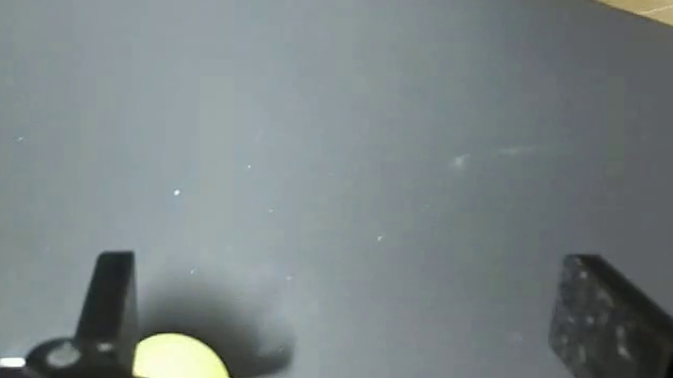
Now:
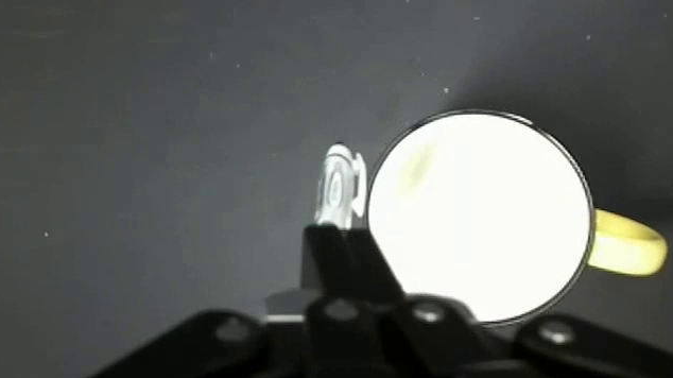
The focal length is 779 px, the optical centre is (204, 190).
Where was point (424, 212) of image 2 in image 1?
out of view
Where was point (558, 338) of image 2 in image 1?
on the gripper
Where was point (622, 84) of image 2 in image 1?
[223, 293]
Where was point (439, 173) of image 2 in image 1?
out of view
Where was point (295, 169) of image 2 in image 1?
out of view
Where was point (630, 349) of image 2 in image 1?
on the gripper
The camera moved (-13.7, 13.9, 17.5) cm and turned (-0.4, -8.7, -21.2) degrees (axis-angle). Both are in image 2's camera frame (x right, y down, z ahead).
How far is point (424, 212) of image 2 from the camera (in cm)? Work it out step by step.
Match in image 1: out of view, so can't triangulate
Depth by eye ≈ 41.4 cm
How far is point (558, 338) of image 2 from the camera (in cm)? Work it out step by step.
Match in image 1: it moves with the camera, so can't triangulate
Depth by eye ≈ 11.8 cm
